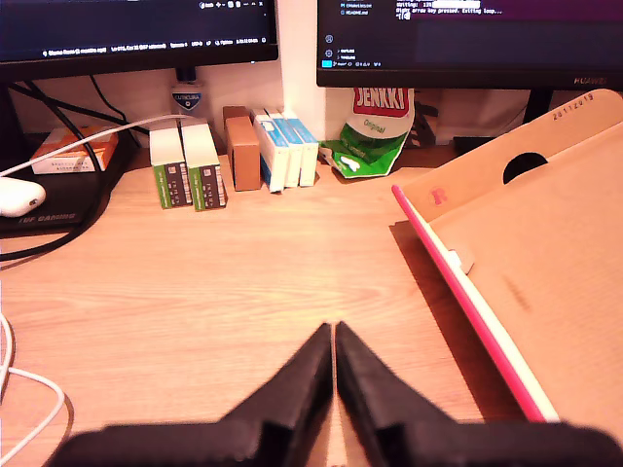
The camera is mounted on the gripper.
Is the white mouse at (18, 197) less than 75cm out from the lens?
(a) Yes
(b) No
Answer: a
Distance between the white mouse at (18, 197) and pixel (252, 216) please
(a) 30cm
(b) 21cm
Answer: b
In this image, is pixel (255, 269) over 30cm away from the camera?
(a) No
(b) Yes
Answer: b
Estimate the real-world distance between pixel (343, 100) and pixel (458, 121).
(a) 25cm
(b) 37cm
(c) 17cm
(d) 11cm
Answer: c
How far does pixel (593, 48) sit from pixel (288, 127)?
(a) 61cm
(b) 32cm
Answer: b
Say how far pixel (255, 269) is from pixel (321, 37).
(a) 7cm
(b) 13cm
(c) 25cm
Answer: c
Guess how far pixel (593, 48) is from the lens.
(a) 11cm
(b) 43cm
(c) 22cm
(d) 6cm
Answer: b
